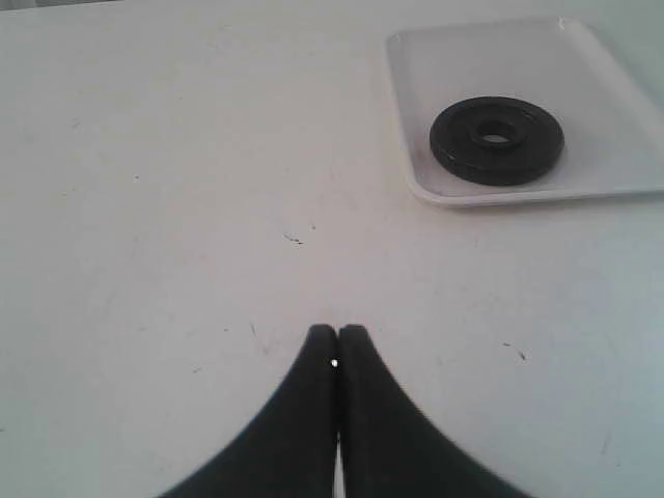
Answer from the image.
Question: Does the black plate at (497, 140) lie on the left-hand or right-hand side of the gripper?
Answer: The black plate at (497, 140)? right.

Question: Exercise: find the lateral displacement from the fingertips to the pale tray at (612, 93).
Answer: 23 cm to the right, approximately.

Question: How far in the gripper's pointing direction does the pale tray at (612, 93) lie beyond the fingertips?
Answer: Something like 33 cm.

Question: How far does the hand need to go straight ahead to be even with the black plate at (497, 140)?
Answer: Estimated 27 cm.

